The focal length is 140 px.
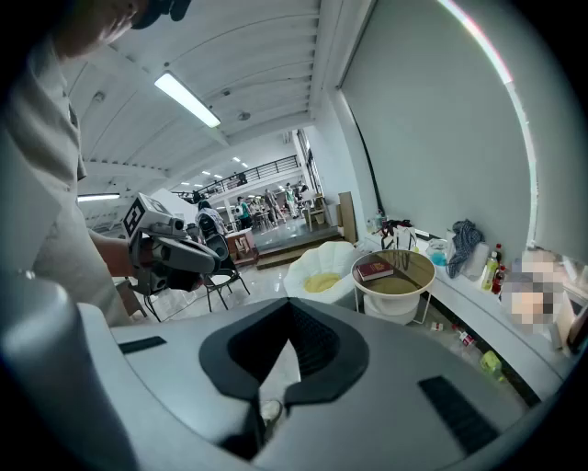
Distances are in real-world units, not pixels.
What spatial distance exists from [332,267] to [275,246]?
191.3 cm

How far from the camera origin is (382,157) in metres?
1.40

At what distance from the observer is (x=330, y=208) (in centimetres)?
319.9

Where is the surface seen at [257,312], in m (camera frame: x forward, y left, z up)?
(0.087, 0.024, -0.056)

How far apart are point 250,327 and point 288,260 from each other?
8.548 ft

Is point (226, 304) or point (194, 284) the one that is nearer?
point (194, 284)

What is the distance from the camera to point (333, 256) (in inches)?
62.56

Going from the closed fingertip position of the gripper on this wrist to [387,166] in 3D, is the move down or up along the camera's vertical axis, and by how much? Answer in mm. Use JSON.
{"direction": "up", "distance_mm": 823}

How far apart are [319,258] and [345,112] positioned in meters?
2.15

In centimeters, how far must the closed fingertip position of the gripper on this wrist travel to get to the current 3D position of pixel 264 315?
2.5

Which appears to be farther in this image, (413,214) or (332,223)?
(332,223)

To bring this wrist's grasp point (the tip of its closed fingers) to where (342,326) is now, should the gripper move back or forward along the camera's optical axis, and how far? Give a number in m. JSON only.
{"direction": "back", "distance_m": 0.041}

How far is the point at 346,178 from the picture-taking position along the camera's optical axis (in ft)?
6.95

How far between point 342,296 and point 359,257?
1.496 ft

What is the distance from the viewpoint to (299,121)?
2593 millimetres

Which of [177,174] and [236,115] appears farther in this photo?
[177,174]

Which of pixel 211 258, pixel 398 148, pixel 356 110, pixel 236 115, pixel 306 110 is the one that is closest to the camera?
pixel 211 258

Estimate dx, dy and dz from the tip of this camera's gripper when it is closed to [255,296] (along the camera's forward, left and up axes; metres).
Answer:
(1.701, 0.496, -0.859)

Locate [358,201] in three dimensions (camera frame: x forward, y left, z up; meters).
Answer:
(1.937, -1.000, 0.442)

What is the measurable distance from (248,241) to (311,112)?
121.00 inches

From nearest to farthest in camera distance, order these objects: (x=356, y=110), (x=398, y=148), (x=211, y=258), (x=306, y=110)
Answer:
(x=211, y=258), (x=398, y=148), (x=356, y=110), (x=306, y=110)

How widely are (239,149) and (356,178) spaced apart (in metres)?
2.75

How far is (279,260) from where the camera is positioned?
2.64 metres

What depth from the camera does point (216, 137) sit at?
2216 mm

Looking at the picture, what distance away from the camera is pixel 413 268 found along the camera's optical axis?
3.194 feet

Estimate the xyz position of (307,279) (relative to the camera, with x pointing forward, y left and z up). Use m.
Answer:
(1.517, -0.175, -0.539)

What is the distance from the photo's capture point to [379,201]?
5.864ft
